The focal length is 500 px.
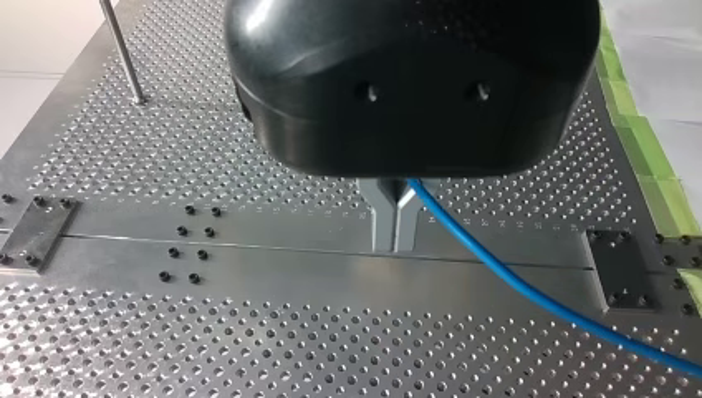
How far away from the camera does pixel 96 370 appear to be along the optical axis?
1.488 ft

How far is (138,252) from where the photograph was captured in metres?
0.538

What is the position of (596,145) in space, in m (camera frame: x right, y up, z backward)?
(0.316, 0.091, -0.664)

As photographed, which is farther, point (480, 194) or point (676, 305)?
point (480, 194)

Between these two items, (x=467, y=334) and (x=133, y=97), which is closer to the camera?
(x=467, y=334)

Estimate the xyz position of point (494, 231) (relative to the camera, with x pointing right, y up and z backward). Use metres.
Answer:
(0.155, -0.019, -0.567)

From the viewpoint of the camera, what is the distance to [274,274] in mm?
523

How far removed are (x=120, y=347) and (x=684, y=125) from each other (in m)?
0.754

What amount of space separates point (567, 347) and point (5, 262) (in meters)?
0.569

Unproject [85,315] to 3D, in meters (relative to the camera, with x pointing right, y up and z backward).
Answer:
(-0.262, -0.098, -0.488)

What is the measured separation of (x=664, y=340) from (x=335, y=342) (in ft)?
1.037

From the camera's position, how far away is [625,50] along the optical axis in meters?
0.821

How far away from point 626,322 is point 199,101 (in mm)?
591

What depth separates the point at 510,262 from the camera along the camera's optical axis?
1.772 feet

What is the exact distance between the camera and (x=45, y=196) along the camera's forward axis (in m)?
0.586

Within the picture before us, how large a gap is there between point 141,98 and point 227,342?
403 mm

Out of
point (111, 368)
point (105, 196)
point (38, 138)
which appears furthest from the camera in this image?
point (38, 138)

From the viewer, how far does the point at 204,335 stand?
0.476m

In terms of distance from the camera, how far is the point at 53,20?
1.671 metres

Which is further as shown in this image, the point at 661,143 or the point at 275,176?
the point at 661,143

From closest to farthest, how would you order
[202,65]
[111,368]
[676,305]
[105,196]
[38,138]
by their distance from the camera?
[111,368], [676,305], [105,196], [38,138], [202,65]

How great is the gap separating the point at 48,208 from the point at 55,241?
0.052m

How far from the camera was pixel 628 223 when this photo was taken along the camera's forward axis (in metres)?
0.579
